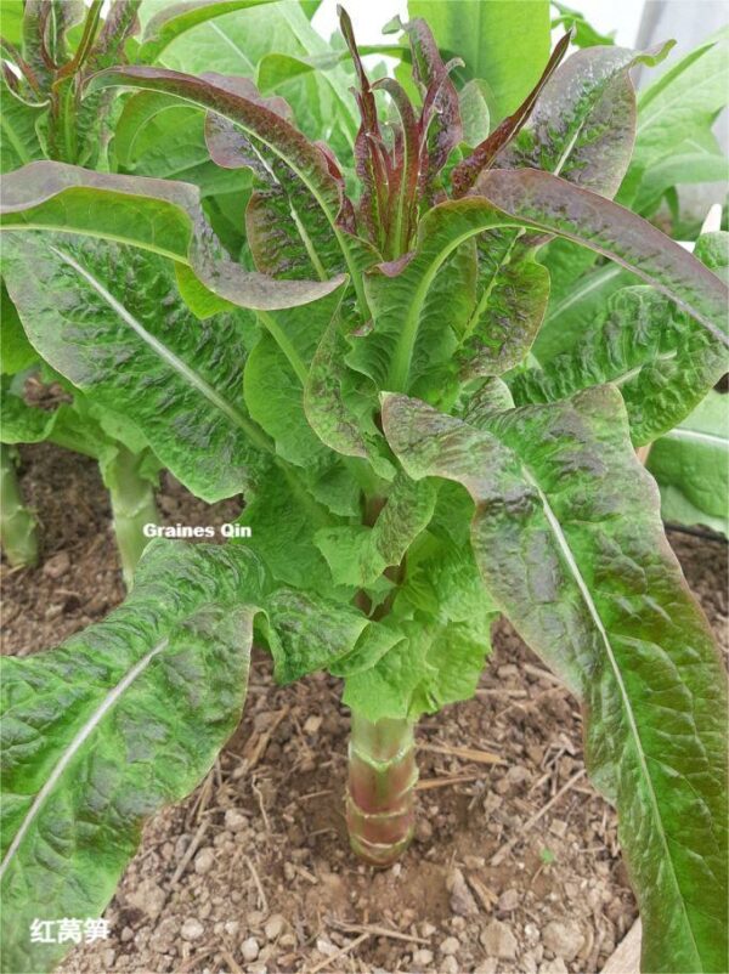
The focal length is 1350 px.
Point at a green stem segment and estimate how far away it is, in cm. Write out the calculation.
Location: (380, 788)
Endpoints: (379, 867), (383, 720)
Size in pixels = √((383 - 379)² + (867 - 720)²) = 147 px
Actual size ≈ 9.6 cm
Depth = focal length × actual size / size in pixels = 1350 × 9.6 / 147 = 88.2 cm
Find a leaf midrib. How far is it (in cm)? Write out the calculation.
Location: (620, 687)
Endpoints: (521, 462), (700, 968)
Size in pixels = √((700 - 521)² + (968 - 462)²) = 537 px
Actual size ≈ 23.1 cm
Depth = focal length × actual size / size in pixels = 1350 × 23.1 / 537 = 58.1 cm
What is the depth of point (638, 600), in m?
0.567
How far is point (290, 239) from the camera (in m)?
0.669
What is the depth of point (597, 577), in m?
0.573
